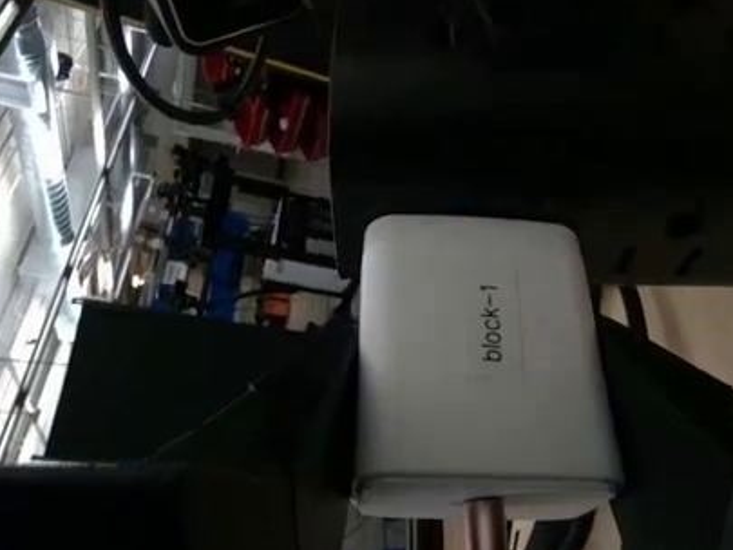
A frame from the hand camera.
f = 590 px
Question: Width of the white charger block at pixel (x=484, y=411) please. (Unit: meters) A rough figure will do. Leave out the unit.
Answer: 0.04

